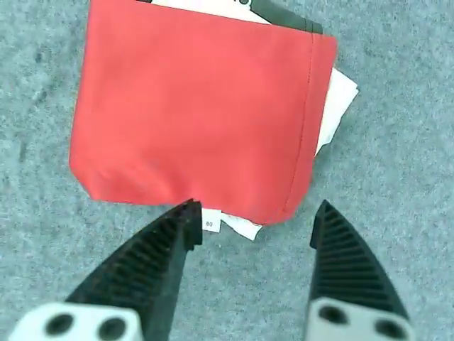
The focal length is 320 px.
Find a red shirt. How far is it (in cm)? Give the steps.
Position in the image: (192, 114)
Opposite edges: (79, 94), (319, 130)
Span in pixels = sqrt((319 - 79)^2 + (130 - 94)^2) = 243 px
Real span ≈ 16.5 cm
Depth = focal length * real span / span in pixels = 320 * 16.5 / 243 = 21.7 cm
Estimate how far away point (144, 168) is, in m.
0.21
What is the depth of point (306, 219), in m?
0.32
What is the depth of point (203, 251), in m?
0.30
